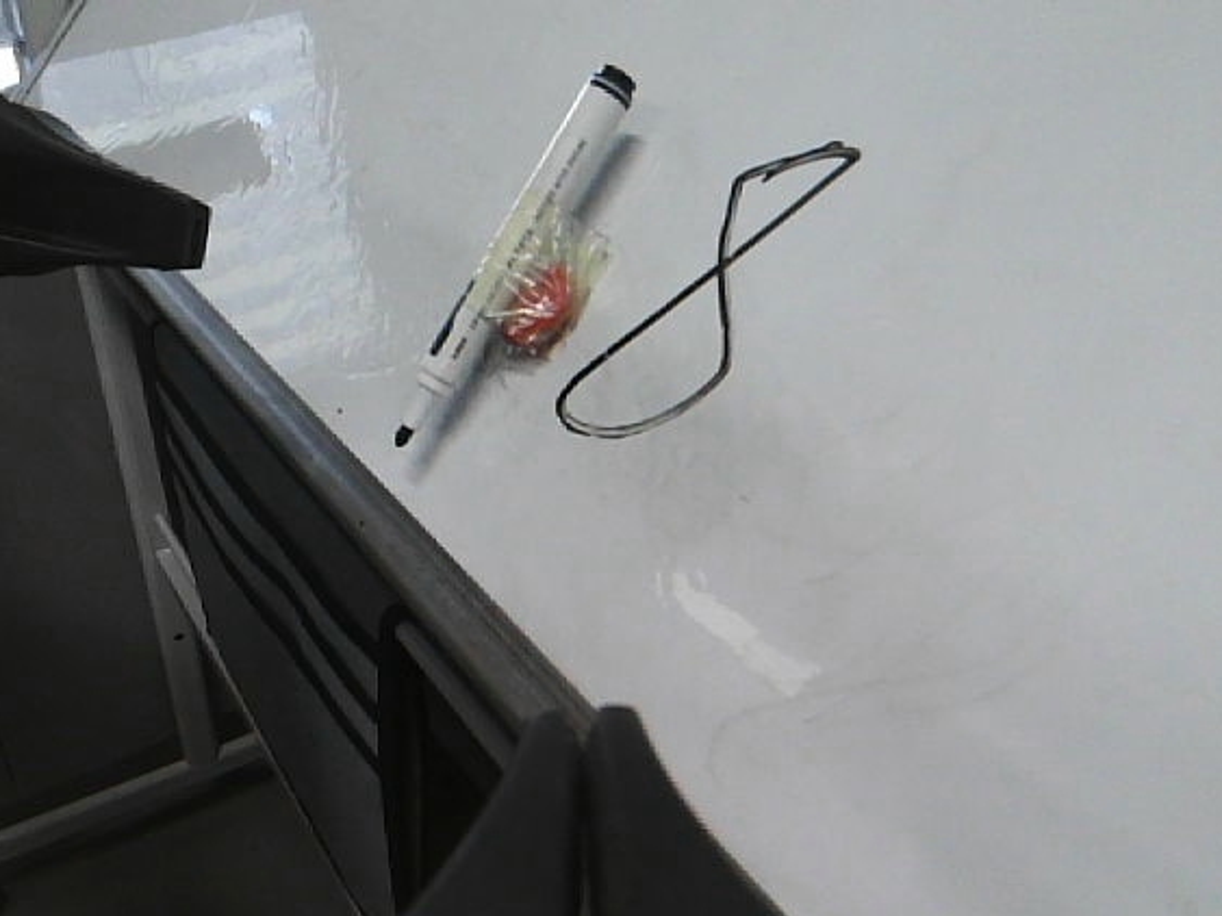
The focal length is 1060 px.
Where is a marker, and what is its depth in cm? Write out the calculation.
Pixel: (576, 153)
Opposite edges: (402, 446), (623, 72)
Apparent size = √((623 - 402)² + (446 - 72)²) = 434 px
Actual size ≈ 13.6 cm
Depth = focal length × actual size / apparent size = 1060 × 13.6 / 434 = 33.2 cm
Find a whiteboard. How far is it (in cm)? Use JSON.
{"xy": [923, 602], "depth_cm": 23.9}
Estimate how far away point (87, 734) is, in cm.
118.6
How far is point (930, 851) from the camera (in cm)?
22.0
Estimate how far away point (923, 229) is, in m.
0.272
